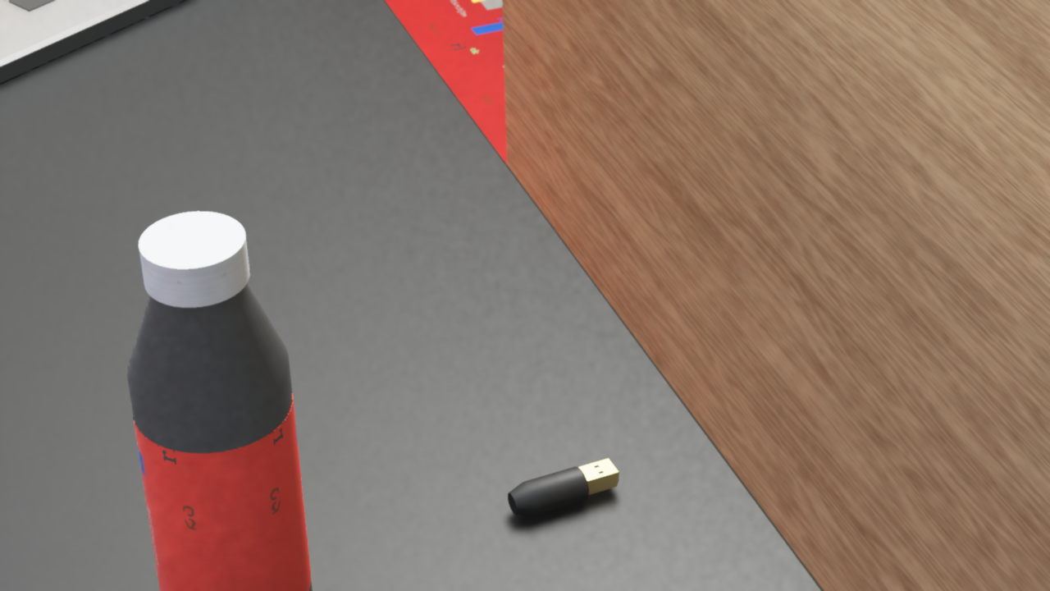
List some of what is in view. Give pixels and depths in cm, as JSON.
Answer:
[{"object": "plug", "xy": [562, 487], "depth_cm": 72.6}]

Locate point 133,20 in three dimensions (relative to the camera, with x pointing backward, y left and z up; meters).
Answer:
(-1.035, 0.188, 0.132)

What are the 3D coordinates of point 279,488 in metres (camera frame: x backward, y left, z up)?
(-0.642, 0.073, -0.057)

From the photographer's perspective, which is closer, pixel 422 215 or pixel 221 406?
pixel 221 406

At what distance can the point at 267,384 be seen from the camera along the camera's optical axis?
0.62 meters

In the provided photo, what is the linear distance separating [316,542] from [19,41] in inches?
15.03

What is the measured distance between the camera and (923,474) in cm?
114.4

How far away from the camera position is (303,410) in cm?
78.1

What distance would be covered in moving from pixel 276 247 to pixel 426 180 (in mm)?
78

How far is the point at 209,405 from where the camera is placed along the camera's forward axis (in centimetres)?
61.4

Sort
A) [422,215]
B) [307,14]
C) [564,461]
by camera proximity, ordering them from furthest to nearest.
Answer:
[307,14] → [422,215] → [564,461]

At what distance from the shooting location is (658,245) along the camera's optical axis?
1.45 metres

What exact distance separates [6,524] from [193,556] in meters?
0.12

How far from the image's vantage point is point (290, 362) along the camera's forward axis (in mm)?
806

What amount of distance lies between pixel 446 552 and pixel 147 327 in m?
0.15

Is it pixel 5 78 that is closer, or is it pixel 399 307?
pixel 399 307

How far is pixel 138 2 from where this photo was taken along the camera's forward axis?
1.03 metres

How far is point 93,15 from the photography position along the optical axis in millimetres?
1021
